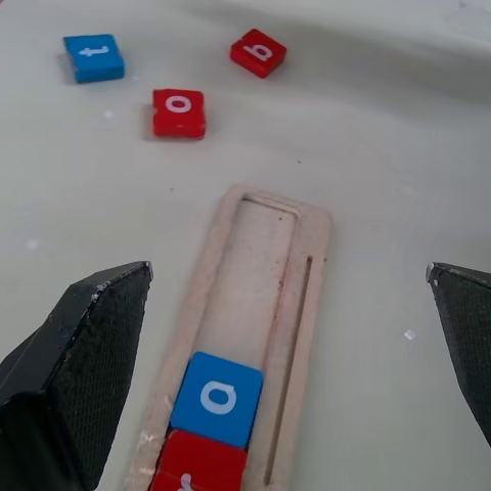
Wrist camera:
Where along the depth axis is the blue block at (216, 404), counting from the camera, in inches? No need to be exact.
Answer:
6 in
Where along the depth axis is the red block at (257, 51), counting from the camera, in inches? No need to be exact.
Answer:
11 in
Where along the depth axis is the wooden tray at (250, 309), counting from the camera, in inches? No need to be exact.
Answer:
7 in
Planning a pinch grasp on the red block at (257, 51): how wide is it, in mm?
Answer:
32 mm
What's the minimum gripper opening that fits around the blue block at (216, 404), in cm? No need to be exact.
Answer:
3 cm
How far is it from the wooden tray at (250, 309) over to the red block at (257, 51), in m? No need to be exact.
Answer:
0.18 m
